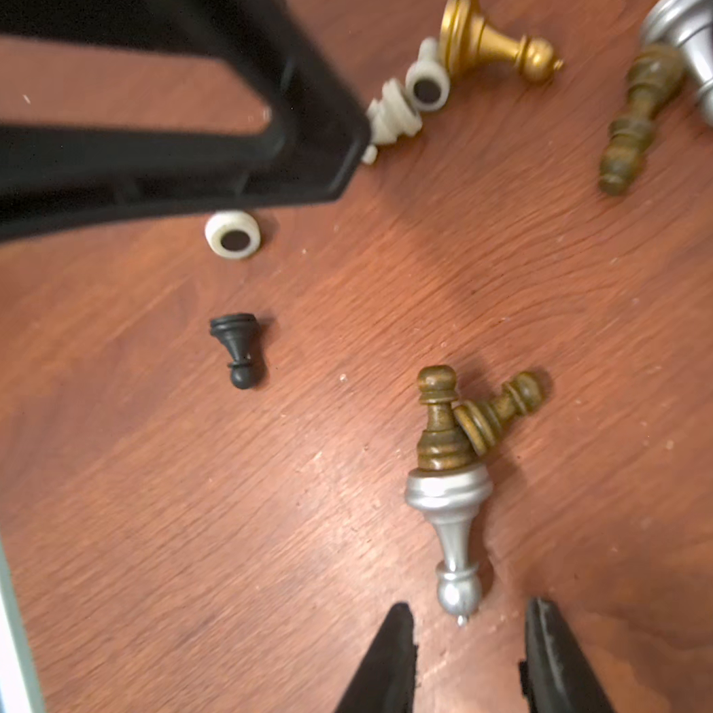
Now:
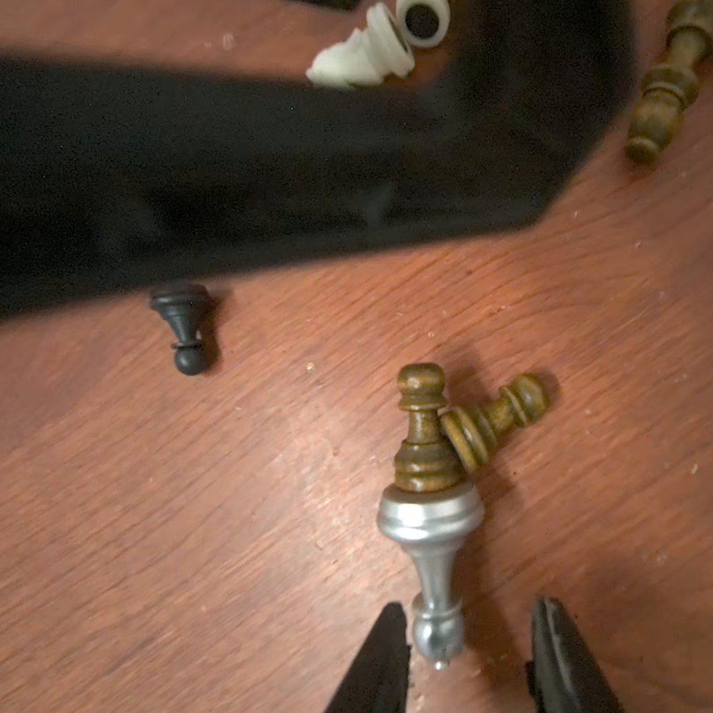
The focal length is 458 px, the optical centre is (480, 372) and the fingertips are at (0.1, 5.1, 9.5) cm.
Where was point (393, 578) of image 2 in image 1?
[418, 552]
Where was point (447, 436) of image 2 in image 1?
[460, 424]
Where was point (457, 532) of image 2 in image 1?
[472, 500]
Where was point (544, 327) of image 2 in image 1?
[538, 333]
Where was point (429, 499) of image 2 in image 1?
[447, 474]
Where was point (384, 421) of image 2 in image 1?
[406, 420]
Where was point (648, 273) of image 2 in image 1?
[623, 284]
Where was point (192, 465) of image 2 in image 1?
[245, 466]
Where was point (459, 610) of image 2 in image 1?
[476, 573]
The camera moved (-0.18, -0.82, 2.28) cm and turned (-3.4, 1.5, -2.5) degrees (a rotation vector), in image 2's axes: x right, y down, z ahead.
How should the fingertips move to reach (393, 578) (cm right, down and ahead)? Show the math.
Same point in image 1: (418, 552)
Lens distortion: small
Without the rotation = (418, 552) rotated by (3.4, -1.5, 2.5) degrees = (400, 519)
Parallax in y = 519 - 578 = -59 px
Pixels from centre = 519 - 372 = 147 px
Depth = (focal length · move down - pixels from centre · move ahead) / parallax = (458 · (-0.82) - 147 · 2.28) / (-59) = (-375.56 - 335.16) / (-59) = -710.72 / (-59) = 12.0 cm
Right of the camera ≈ -2.3 cm
Down from the camera ≈ 5.1 cm
From the fingertips = (right, down, depth) - fingertips = (-2.3, 5.1, 12.0) - (0.1, 5.1, 9.5) = (-2.4, 0.0, 2.5) cm
Between the fingers? no
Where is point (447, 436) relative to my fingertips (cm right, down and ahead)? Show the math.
Same point in image 1: (460, 424)
Lens distortion: small
Without the rotation = (460, 424) rotated by (3.4, -1.5, 2.5) degrees = (446, 396)
Parallax in y = 396 - 436 = -40 px
Pixels from centre = 396 - 372 = 24 px
Depth = (focal length · move down - pixels from centre · move ahead) / parallax = (458 · (-0.82) - 24 · 2.28) / (-40) = (-375.56 - 54.72) / (-40) = -430.28 / (-40) = 10.8 cm
Right of the camera = (x - centre x) · depth / focal length = (447 - 480) · 10.8 / 458 = -0.8 cm
Down from the camera = (y - centre y) · depth / focal length = (436 - 372) · 10.8 / 458 = 1.5 cm
From the fingertips = (right, down, depth) - fingertips = (-0.8, 1.5, 10.8) - (0.1, 5.1, 9.5) = (-0.9, -3.6, 1.3) cm
Between the fingers? no
